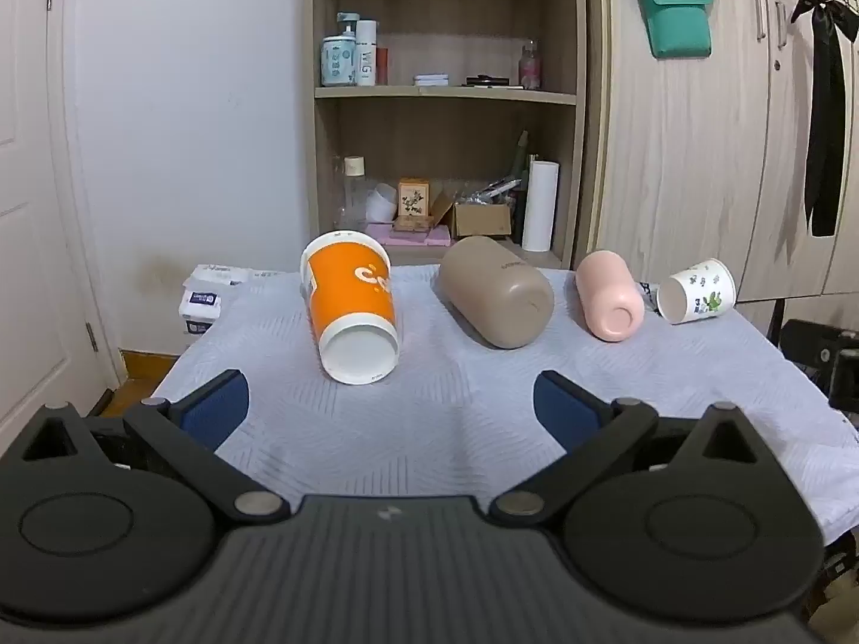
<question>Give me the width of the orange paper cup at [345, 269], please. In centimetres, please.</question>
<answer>6.5 cm.</answer>
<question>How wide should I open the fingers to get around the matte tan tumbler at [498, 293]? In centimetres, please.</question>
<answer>7.0 cm.</answer>
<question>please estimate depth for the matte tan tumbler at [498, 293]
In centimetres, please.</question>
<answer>35.0 cm.</answer>
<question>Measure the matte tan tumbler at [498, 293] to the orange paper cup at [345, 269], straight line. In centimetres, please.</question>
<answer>12.6 cm.</answer>
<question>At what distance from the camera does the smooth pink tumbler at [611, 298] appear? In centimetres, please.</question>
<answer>36.2 cm.</answer>
